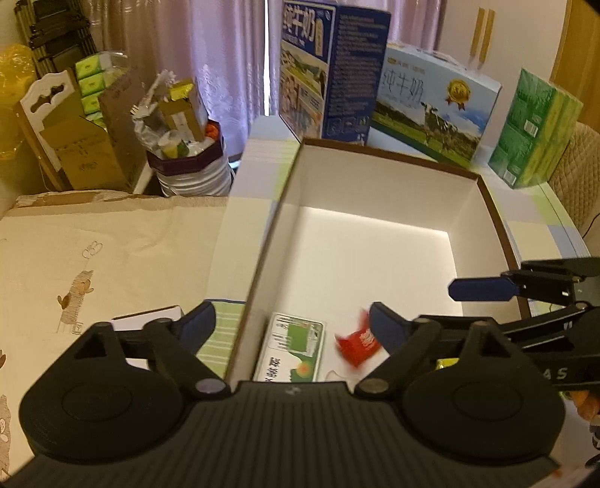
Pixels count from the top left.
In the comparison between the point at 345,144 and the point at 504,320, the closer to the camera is the point at 504,320.
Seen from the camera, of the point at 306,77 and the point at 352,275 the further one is the point at 306,77.
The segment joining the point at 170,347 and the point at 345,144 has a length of 30.5 centimetres.
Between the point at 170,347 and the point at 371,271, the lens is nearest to the point at 170,347.
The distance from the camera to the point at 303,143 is 33.3 centimetres.
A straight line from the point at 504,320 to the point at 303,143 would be 30.5 centimetres long.
